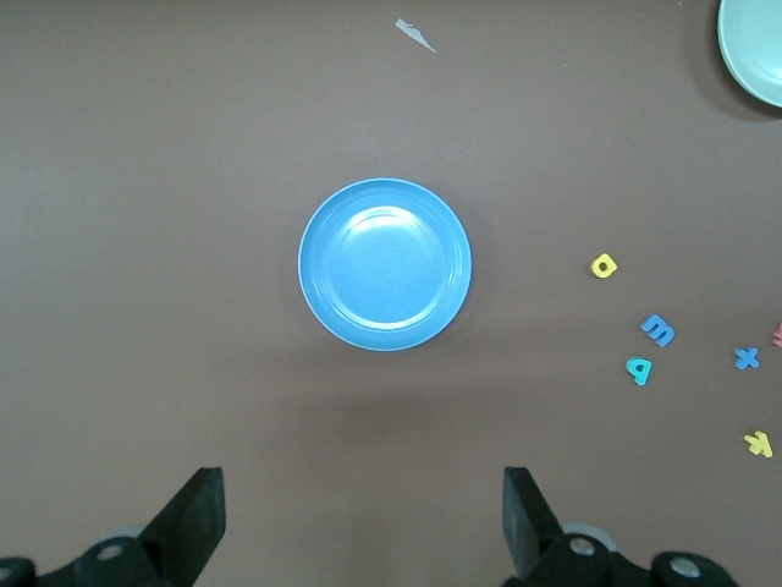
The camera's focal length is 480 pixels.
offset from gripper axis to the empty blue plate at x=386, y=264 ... 0.000 m to the right, 0.067 m up.
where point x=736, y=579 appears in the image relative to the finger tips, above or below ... Below.
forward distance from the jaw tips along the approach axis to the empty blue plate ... 0.402 m.
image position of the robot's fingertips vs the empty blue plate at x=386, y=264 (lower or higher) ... Lower.
